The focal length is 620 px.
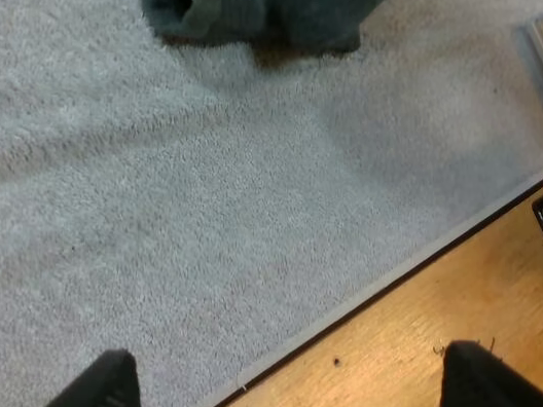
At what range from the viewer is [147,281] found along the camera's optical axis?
0.310 meters

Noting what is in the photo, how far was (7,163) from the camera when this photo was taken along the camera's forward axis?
0.287 metres

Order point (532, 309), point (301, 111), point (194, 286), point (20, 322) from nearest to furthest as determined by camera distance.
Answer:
1. point (20, 322)
2. point (194, 286)
3. point (301, 111)
4. point (532, 309)

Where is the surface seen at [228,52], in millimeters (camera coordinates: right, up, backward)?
(-25, 89, -375)

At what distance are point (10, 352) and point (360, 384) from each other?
0.197 m

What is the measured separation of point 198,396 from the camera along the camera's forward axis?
1.013ft

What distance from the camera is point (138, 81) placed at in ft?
1.102

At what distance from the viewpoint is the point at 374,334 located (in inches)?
15.08

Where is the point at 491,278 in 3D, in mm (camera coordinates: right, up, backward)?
(160, -54, -458)

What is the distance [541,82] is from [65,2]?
1.371ft

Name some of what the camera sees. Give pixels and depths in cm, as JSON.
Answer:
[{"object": "bench", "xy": [408, 305], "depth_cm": 40.5}]

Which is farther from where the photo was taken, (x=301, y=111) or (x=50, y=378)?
(x=301, y=111)

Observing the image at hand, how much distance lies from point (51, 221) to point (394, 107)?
0.257m

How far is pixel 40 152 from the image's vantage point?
29.7cm

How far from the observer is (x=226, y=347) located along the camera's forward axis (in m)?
0.325

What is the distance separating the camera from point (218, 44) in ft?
1.220

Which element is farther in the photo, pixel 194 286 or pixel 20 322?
pixel 194 286

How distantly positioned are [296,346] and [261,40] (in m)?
0.188
